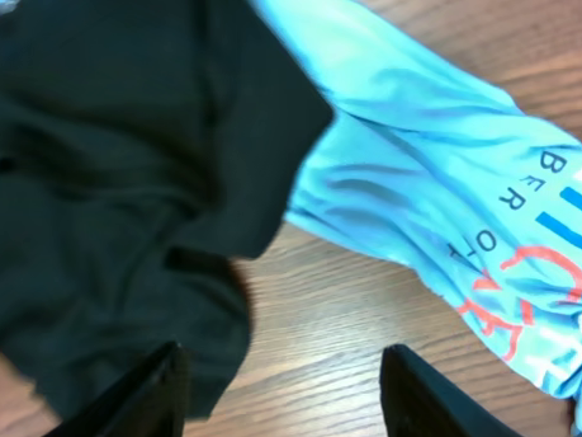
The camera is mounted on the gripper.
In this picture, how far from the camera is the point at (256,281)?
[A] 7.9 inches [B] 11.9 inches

B

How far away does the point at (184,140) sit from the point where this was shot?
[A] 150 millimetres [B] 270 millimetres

B

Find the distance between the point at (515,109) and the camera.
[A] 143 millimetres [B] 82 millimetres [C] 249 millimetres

C

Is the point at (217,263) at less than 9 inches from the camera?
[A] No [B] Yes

A

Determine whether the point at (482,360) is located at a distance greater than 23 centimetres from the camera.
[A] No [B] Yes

B

